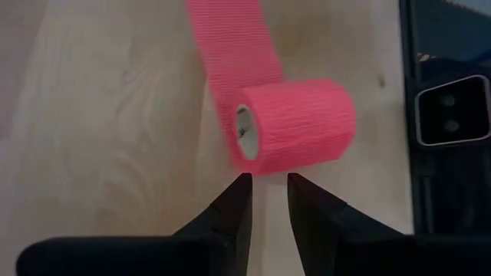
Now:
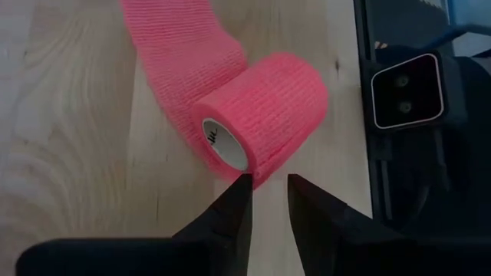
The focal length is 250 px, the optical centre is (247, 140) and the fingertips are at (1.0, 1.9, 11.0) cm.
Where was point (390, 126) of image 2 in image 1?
[435, 143]
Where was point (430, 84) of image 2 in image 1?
[479, 106]
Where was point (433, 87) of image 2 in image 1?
[481, 109]
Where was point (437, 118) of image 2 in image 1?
[486, 139]
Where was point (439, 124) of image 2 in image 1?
[486, 145]
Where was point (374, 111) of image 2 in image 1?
[418, 128]
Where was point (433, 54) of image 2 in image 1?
[483, 76]
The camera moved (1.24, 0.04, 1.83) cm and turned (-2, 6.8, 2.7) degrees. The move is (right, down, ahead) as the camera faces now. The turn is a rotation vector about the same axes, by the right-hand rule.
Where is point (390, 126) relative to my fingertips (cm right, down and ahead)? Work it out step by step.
Match in image 1: (435, 143)
Lens distortion: small
Corrected for the turn = (435, 143) rotated by (2, -6.8, -2.7) degrees = (392, 127)
Disparity in x = 392 − 390 = 2 px, too small to triangulate
Estimated depth ≈ 16.7 cm
Right of the camera ≈ 9.7 cm
Down from the camera ≈ -1.0 cm
Offset = (right, down, depth) − fingertips = (9.7, -1.0, 16.7) − (1.0, 1.9, 11.0) = (8.7, -2.9, 5.7) cm
Between the fingers? no
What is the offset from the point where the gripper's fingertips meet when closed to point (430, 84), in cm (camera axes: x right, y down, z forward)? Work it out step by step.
Match in image 1: (479, 106)
Lens distortion: small
Corrected for the turn = (479, 106) rotated by (2, -6.8, -2.7) degrees = (428, 91)
Disparity in y = 91 − 84 = 7 px, too small to triangulate
Estimated depth ≈ 14.8 cm
Right of the camera ≈ 11.0 cm
Down from the camera ≈ -3.3 cm
Offset = (right, down, depth) − fingertips = (11.0, -3.3, 14.8) − (1.0, 1.9, 11.0) = (10.0, -5.2, 3.8) cm
Between the fingers? no
